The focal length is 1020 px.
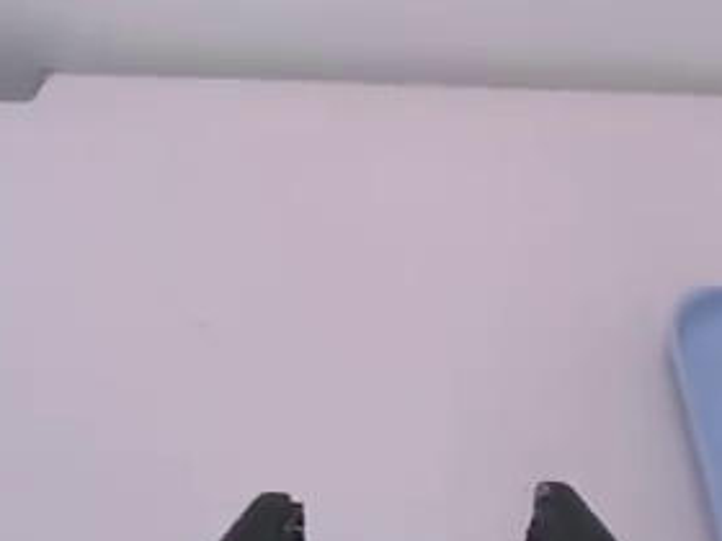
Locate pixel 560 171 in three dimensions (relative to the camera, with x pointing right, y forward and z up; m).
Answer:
(0.102, 0.512, 0.051)

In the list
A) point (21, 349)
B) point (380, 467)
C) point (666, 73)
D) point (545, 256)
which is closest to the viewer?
point (380, 467)

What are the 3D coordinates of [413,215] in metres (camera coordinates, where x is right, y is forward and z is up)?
(0.026, 0.483, 0.027)

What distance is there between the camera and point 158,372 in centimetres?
40.6

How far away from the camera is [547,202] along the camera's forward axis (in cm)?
49.0

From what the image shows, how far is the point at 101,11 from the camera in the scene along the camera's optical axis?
1.905 feet

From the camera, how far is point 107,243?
0.466 metres

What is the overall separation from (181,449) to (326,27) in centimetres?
29.0

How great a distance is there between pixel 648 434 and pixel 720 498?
3.7 cm

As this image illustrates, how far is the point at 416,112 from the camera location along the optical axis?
55.2 cm

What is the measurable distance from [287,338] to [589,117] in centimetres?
23.2

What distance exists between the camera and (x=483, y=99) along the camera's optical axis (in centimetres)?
56.5

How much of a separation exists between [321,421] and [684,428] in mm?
137

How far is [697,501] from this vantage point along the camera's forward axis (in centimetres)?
36.0

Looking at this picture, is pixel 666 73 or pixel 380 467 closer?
pixel 380 467

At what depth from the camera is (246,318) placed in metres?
0.429

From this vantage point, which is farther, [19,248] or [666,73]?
[666,73]

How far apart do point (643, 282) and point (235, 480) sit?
198 millimetres

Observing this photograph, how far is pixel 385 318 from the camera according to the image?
0.429 meters

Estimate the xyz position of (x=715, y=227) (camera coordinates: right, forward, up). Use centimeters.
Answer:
(17.0, 47.6, 2.0)

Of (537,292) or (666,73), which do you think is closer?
(537,292)

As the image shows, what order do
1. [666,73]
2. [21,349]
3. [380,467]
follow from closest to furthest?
[380,467], [21,349], [666,73]

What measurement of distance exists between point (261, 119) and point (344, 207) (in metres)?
0.091
